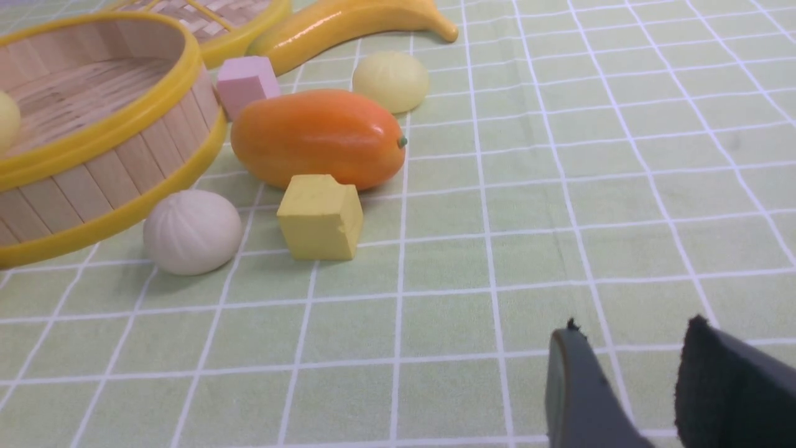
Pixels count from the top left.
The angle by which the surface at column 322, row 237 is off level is 87°.
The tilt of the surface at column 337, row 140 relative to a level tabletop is 46°.
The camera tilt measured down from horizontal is 42°.
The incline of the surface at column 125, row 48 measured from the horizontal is 90°.
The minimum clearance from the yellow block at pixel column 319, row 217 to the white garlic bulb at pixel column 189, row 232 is 32 millimeters.
